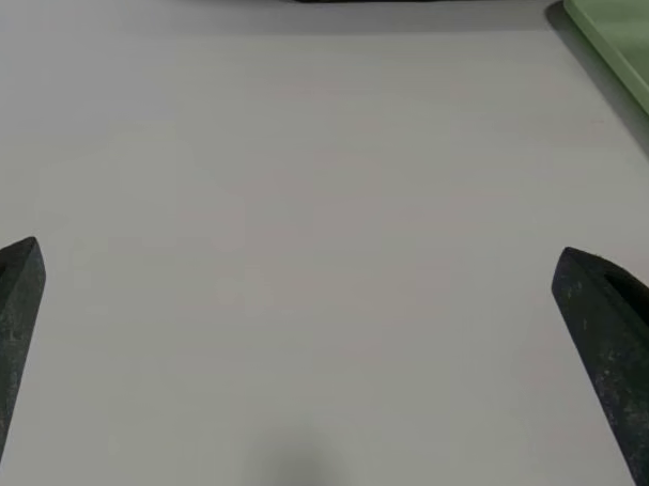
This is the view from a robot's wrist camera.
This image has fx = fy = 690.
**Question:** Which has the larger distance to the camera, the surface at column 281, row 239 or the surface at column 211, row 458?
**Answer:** the surface at column 281, row 239

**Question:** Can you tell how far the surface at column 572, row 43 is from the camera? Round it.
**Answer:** 42cm

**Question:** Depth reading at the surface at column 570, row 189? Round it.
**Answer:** 31cm

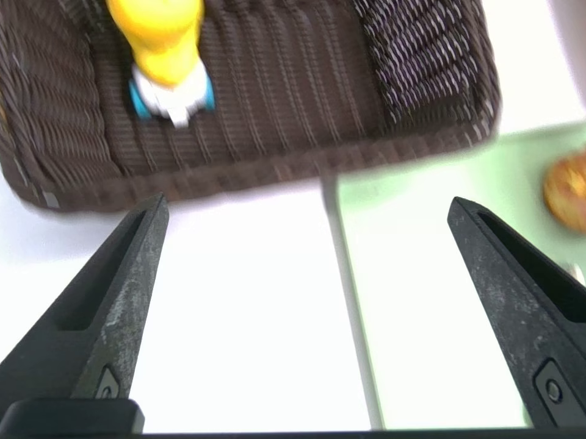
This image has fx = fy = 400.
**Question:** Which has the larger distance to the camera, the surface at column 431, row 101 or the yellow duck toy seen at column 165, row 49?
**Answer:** the surface at column 431, row 101

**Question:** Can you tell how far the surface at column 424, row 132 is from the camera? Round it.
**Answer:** 30cm

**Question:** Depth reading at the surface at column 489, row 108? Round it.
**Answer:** 26cm

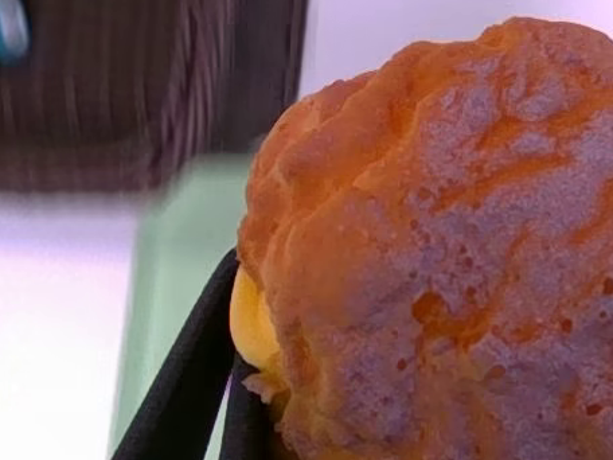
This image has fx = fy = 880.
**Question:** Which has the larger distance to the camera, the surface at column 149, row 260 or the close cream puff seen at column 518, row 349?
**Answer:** the surface at column 149, row 260

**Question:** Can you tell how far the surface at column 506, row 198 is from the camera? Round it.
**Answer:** 7cm

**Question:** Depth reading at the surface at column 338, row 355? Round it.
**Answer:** 8cm

